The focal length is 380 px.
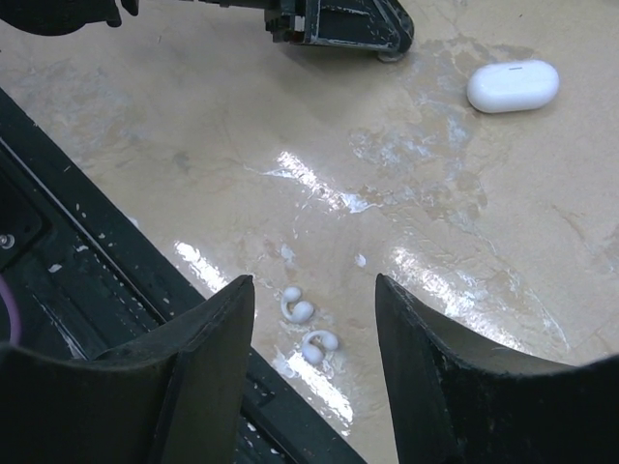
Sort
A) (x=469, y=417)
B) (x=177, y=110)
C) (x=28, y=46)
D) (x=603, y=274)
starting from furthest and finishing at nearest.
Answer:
(x=28, y=46) > (x=177, y=110) > (x=603, y=274) > (x=469, y=417)

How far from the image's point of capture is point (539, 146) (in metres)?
0.299

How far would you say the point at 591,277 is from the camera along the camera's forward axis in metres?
0.274

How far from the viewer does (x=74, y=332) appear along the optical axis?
31.5cm

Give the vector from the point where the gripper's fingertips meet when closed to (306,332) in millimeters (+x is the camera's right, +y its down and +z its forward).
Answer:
(-7, 55, 145)

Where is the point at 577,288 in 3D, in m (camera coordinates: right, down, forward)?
(0.189, 0.037, 0.273)

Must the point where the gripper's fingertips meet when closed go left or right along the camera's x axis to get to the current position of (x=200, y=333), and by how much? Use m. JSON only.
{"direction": "left", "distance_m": 0.025}

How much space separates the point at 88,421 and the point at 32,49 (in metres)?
0.491

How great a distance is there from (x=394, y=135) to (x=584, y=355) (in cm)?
21.5

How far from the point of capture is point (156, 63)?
36.7 centimetres

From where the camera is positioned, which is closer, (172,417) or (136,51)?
(172,417)

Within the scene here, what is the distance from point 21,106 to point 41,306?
0.209 m

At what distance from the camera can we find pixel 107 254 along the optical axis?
331 mm

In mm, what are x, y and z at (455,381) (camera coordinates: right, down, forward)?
(23, 24, 62)

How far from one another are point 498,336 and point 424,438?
0.224 meters

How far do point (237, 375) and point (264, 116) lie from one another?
270 millimetres

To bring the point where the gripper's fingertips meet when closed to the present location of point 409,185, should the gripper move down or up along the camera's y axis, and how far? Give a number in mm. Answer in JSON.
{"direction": "up", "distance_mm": 61}

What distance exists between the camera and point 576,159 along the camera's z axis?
292mm

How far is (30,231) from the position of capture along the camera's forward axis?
33.8 cm

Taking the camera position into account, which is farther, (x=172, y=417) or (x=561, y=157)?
(x=561, y=157)

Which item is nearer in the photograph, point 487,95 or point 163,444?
point 163,444

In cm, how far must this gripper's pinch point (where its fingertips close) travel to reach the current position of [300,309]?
14.2

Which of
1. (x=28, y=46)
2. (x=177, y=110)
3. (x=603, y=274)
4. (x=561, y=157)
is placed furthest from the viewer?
(x=28, y=46)

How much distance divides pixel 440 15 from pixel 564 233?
0.215m

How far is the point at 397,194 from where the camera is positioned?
30.7 centimetres

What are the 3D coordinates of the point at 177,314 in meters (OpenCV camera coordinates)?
(-0.115, 0.063, 0.311)

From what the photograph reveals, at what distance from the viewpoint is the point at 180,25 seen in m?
0.373
